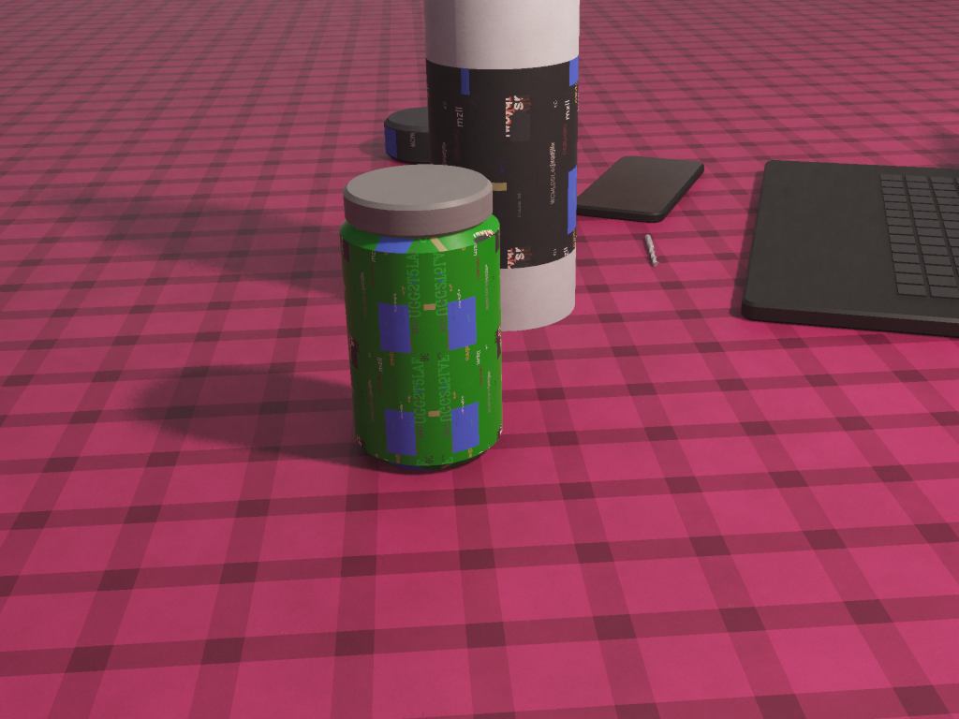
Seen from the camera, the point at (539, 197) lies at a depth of 65.3 cm.
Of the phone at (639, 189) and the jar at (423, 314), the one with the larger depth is the phone.
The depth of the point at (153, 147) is 109.8 cm.
